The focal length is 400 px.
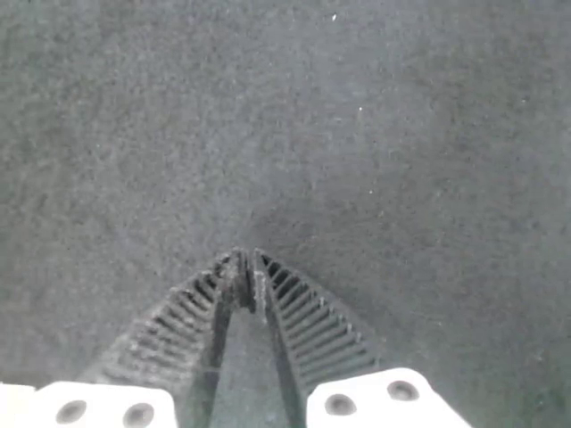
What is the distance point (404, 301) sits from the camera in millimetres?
136

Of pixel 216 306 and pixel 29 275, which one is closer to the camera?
pixel 216 306

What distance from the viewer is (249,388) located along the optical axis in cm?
13.4

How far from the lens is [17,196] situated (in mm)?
130

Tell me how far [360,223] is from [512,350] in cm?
6.7

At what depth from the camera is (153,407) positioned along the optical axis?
70 mm

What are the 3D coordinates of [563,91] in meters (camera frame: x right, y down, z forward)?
(0.095, -0.039, 0.135)

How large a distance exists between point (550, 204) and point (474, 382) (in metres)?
0.065

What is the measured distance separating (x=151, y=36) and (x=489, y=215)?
0.125 meters

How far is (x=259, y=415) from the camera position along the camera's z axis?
0.135 m

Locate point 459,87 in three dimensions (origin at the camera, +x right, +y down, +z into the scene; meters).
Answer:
(0.059, -0.039, 0.134)

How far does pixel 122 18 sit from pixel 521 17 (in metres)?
0.130

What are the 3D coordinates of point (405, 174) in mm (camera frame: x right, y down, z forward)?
(41, -11, 134)

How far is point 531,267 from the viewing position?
137mm

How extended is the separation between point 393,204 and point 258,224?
0.045 m

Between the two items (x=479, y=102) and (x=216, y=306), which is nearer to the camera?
(x=216, y=306)

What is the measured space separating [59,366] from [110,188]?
0.060 metres

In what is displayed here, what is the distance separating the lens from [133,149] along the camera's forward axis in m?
0.131

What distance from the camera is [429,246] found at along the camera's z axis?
0.444ft

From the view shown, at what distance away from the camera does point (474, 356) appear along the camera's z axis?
0.137 metres

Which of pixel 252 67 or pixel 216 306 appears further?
pixel 252 67
